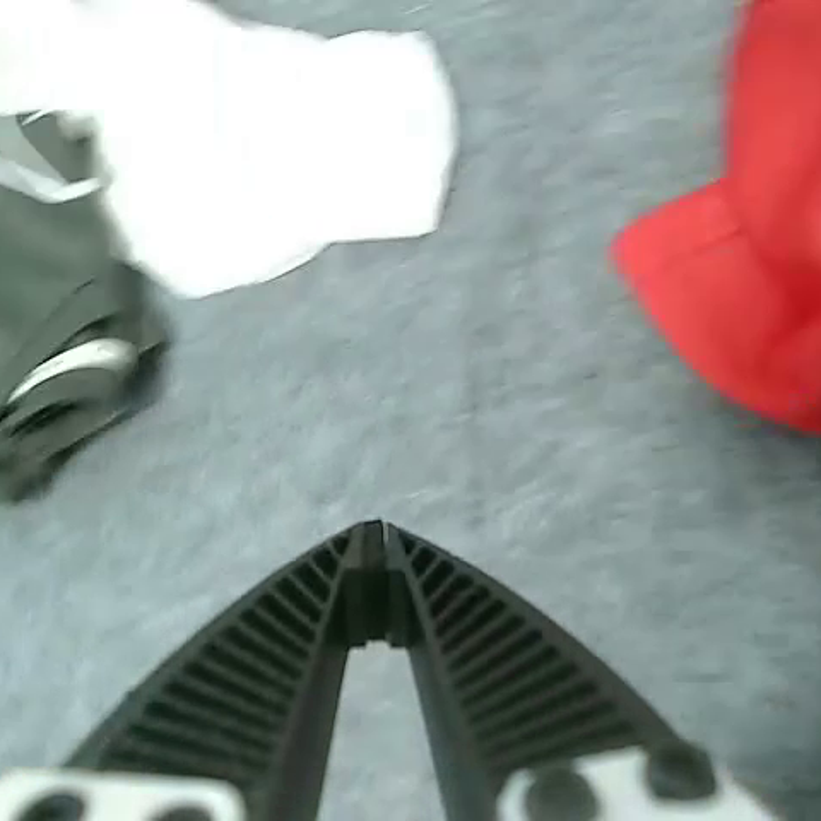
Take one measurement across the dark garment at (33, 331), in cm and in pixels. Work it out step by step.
True size ≈ 18.1 cm
Opposite edges: (30, 111), (36, 488)
Apparent size = sqrt((36 - 30)^2 + (488 - 111)^2) = 377 px
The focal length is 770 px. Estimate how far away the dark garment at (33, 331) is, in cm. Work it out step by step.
Distance = focal length * true size / apparent size = 770 * 18.1 / 377 = 37.0 cm
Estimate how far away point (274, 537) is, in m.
0.32
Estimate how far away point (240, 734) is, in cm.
8.5
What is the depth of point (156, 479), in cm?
34.0
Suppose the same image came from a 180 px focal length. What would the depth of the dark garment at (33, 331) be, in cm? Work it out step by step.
Distance = focal length * true size / apparent size = 180 * 18.1 / 377 = 8.6 cm
